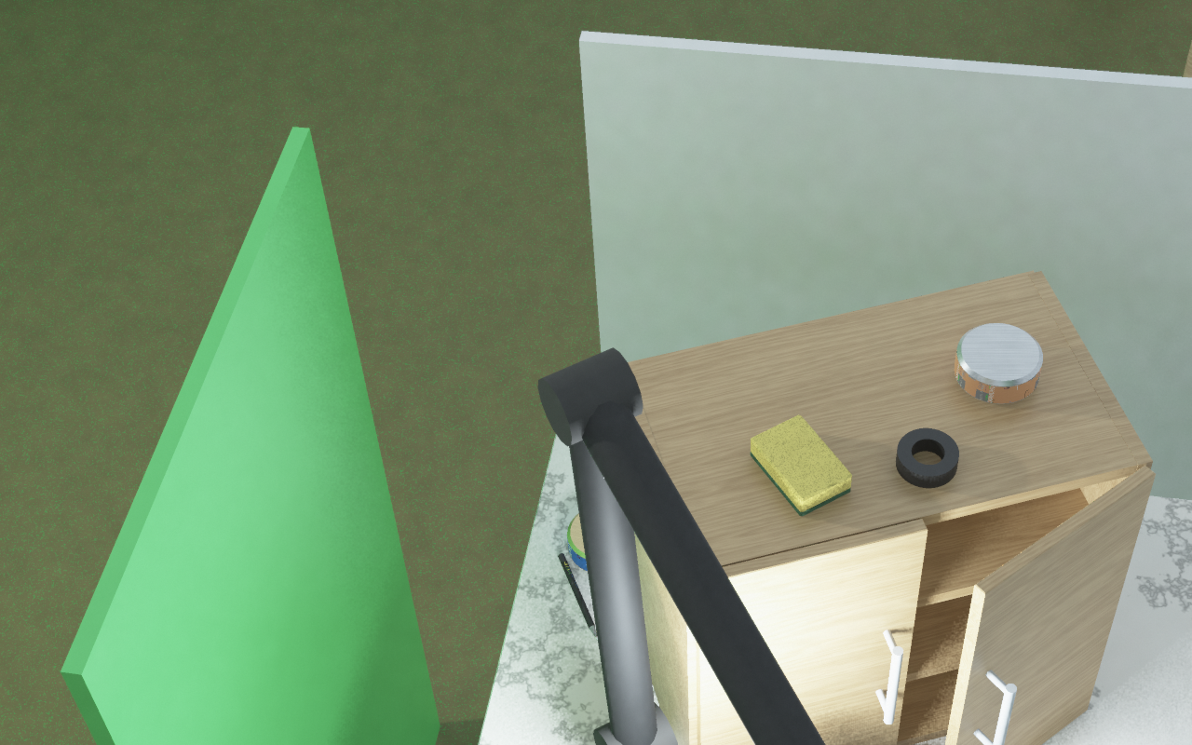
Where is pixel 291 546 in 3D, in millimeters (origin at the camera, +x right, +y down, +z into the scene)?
(-363, 207, 2211)

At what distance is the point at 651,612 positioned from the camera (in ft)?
6.705

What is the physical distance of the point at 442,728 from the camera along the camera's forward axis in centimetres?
311.7

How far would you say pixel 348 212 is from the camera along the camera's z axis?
394.9 centimetres

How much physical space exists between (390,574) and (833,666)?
0.952m

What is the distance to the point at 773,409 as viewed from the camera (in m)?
1.867

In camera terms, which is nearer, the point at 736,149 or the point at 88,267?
the point at 736,149

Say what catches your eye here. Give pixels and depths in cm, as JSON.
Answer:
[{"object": "pen", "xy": [577, 594], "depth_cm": 225.6}, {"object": "can", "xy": [998, 363], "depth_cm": 184.6}]

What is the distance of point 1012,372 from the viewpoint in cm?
183.8

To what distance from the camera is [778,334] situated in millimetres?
1933

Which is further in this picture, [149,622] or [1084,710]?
[1084,710]

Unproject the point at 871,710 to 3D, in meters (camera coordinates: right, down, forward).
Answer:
(0.295, 0.362, 1.993)

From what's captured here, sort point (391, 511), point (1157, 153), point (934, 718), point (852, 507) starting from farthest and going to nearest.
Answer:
1. point (391, 511)
2. point (1157, 153)
3. point (934, 718)
4. point (852, 507)

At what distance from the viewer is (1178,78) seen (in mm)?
2258

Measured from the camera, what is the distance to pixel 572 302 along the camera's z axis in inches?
147.49

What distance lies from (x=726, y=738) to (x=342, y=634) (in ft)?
2.291

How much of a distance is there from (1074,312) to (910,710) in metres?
0.713

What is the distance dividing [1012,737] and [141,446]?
2043 mm
